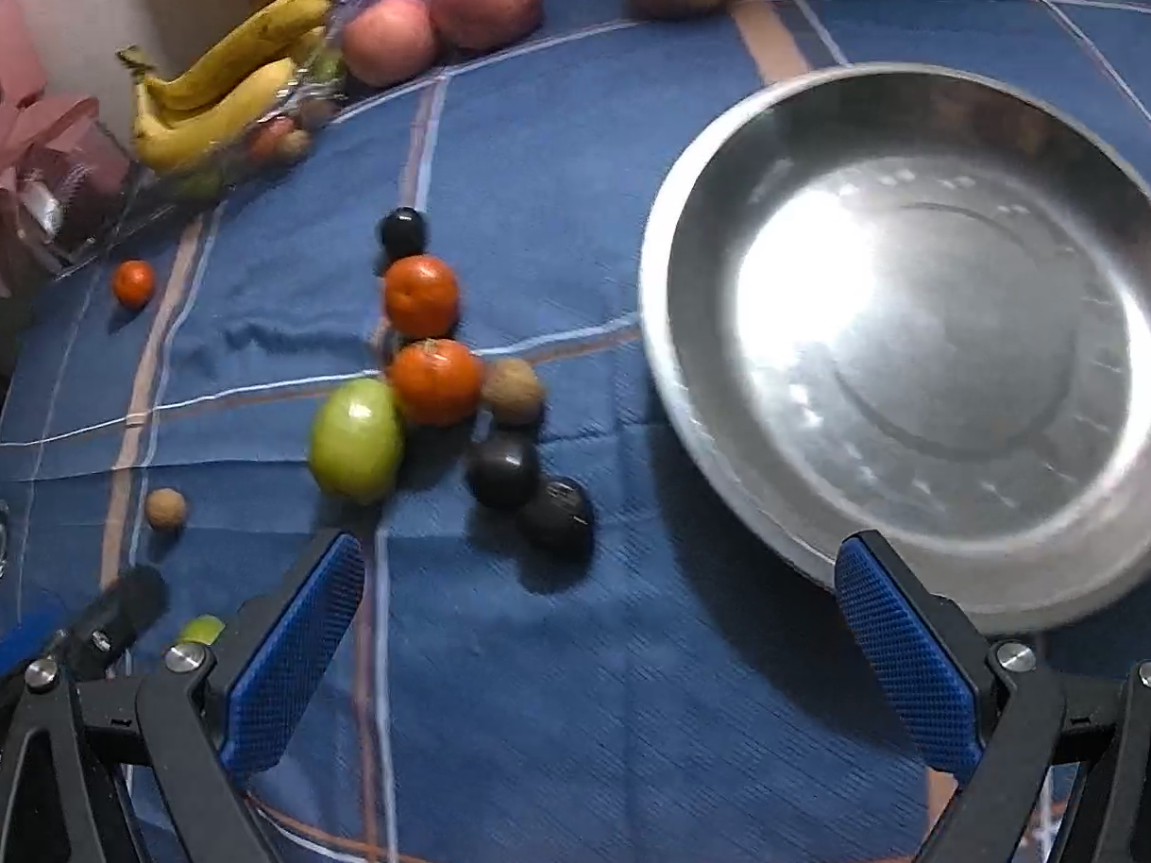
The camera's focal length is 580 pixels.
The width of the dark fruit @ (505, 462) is 1 in.
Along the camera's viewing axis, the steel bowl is 8 in out.
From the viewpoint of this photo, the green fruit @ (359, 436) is 8 in away.
